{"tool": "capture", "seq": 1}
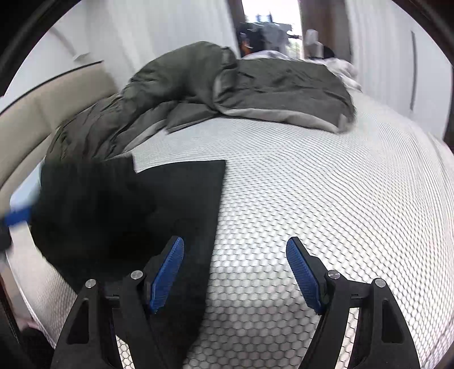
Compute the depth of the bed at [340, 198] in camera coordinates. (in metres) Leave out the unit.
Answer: 0.201
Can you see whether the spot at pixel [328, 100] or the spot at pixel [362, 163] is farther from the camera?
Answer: spot at pixel [328, 100]
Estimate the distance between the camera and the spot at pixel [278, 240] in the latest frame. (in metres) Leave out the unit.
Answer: 0.180
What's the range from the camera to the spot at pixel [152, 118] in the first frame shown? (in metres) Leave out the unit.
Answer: 0.607
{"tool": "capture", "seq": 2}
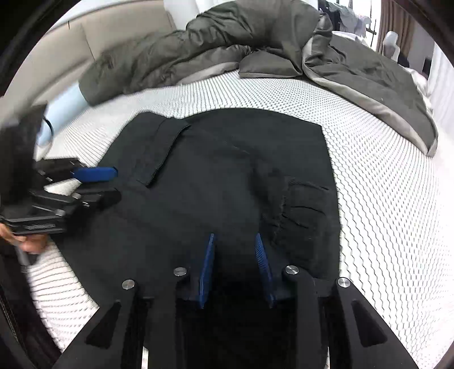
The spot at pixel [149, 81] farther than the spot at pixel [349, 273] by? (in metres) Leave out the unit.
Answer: 0.356
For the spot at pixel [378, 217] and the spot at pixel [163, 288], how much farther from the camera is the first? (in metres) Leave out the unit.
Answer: 0.075
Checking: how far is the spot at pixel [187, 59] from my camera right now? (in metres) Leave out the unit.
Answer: 0.450
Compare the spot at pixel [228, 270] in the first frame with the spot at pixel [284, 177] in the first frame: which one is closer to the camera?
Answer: spot at pixel [228, 270] in the first frame
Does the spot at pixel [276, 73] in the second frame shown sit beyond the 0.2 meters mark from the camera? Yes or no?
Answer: Yes
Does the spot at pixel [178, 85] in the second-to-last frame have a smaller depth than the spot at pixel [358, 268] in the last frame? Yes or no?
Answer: No
